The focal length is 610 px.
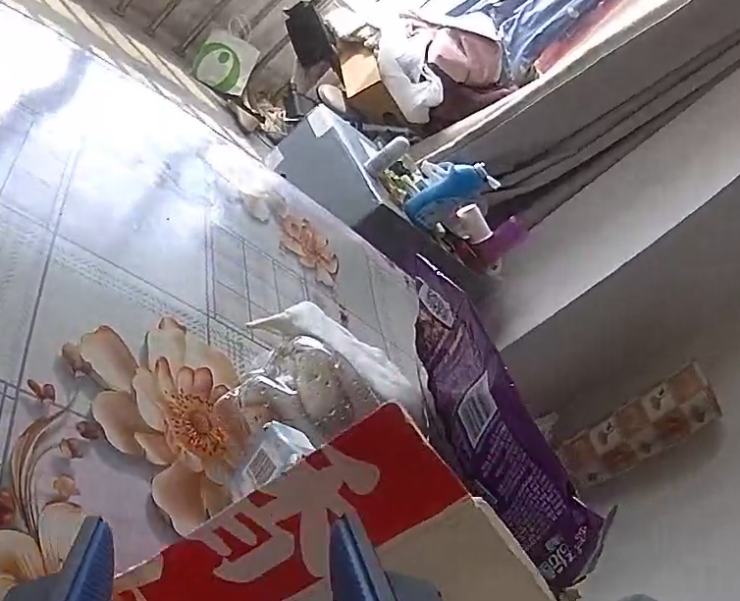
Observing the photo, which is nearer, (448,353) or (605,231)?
(448,353)

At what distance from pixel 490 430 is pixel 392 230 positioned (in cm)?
98.1

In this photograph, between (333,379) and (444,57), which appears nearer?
(333,379)

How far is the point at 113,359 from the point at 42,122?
171mm

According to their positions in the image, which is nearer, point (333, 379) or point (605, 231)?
point (333, 379)

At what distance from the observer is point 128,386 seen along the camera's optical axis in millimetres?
247

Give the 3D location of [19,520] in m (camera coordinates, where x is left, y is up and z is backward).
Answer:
(0.114, -0.072, -0.165)

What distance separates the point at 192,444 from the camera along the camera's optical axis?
25.9 cm

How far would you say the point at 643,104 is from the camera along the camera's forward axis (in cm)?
157.0

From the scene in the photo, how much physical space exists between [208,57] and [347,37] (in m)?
0.642

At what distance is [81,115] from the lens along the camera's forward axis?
354 mm

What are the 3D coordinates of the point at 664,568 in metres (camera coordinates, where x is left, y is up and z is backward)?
(-0.985, -0.779, -1.619)

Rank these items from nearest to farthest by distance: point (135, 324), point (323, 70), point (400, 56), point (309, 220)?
point (135, 324) < point (309, 220) < point (400, 56) < point (323, 70)

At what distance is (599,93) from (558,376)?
83.9 centimetres

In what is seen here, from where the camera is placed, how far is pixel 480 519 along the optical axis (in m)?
0.138

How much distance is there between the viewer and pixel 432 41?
1738 mm

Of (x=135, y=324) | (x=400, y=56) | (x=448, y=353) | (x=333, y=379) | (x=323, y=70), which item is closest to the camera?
(x=135, y=324)

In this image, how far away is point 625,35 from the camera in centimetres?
141.5

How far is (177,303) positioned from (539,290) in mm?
1458

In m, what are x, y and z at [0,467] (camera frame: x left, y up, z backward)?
(0.124, -0.055, -0.171)

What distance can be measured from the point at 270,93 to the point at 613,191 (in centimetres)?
138.3

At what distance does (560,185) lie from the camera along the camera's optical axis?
1.708m

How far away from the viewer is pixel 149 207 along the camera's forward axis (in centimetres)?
35.1
